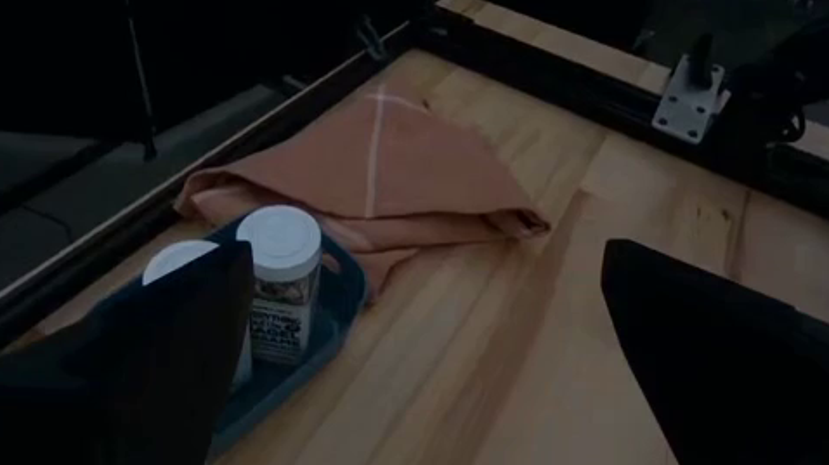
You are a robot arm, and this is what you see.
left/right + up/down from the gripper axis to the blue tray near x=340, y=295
Left 38 mm / down 148 mm

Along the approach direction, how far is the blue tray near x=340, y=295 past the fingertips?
225 mm

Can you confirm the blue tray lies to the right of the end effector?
No

